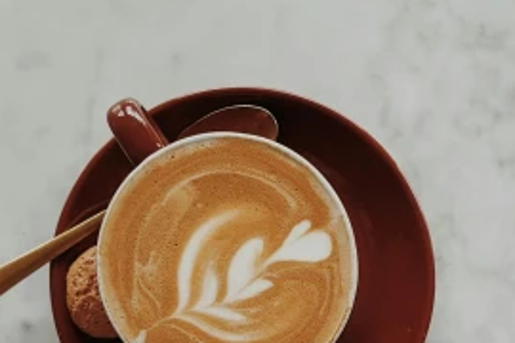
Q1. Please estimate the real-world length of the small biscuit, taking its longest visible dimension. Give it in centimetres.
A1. 3.2

